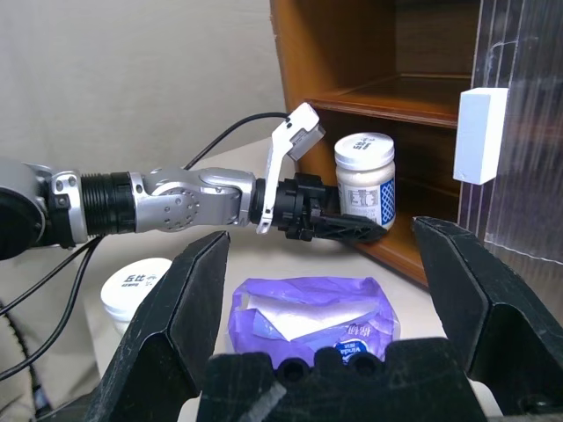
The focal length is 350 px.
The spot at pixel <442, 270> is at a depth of 9 cm.
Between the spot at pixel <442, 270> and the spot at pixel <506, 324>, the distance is 2 cm.
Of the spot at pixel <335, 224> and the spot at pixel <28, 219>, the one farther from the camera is the spot at pixel <335, 224>.
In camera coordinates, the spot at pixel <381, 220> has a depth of 35 cm.
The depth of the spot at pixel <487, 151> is 22 cm.
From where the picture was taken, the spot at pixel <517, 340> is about 7 cm away.
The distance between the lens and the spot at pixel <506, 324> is 7 cm.
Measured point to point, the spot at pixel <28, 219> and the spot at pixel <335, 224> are 25 cm apart.
